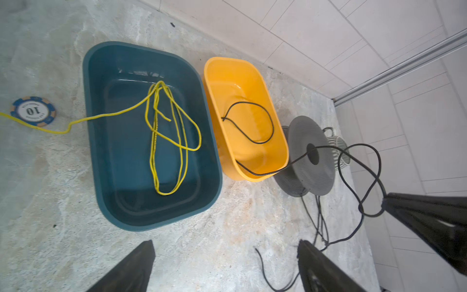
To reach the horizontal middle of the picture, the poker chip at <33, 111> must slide right.
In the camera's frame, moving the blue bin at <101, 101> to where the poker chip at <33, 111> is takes 6.3 centimetres to the left, 2.2 centimetres down and 3.5 centimetres back.
